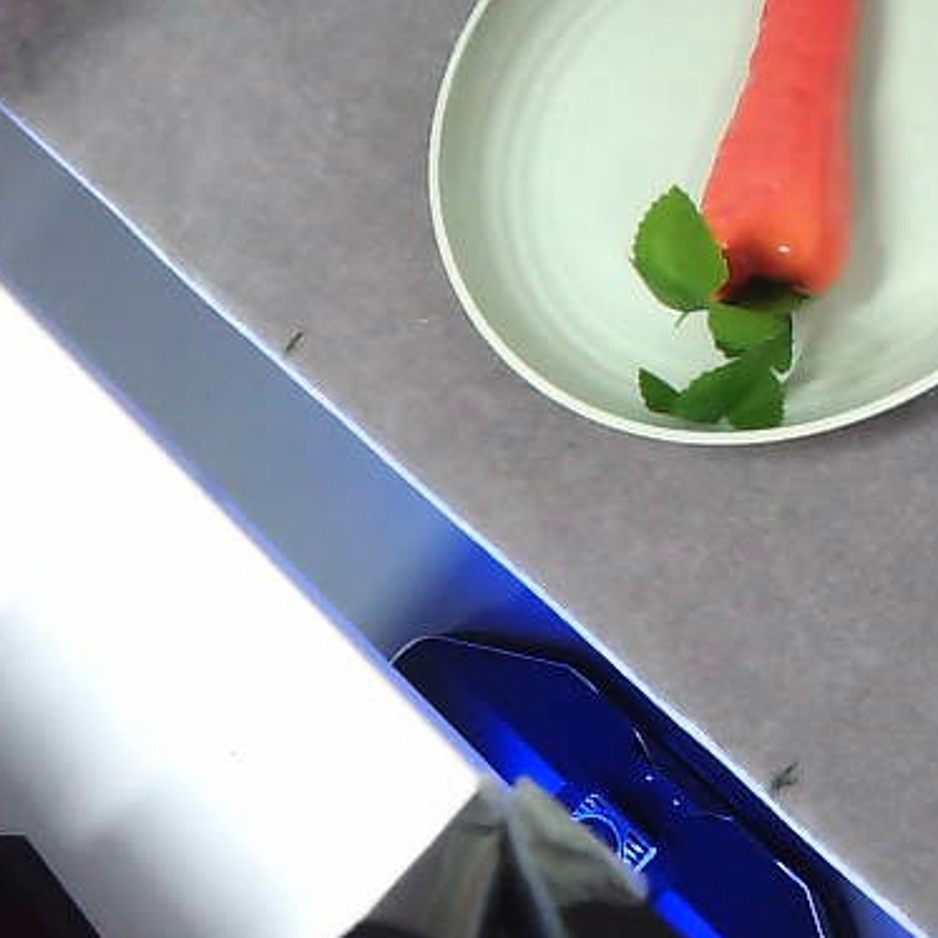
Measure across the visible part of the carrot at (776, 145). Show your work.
True size: about 3.6 cm
Opposite edges: (720, 143), (848, 149)
Size in pixels = sqrt((848 - 720)^2 + (149 - 143)^2) = 128 px
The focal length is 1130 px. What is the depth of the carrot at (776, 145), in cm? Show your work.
Distance from the camera = focal length * true size / size in pixels = 1130 * 3.6 / 128 = 31.8 cm
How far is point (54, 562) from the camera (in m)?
0.417
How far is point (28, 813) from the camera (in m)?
0.406
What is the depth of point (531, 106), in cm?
37.7
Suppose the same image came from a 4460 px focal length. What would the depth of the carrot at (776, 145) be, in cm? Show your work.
Distance from the camera = focal length * true size / size in pixels = 4460 * 3.6 / 128 = 125.4 cm
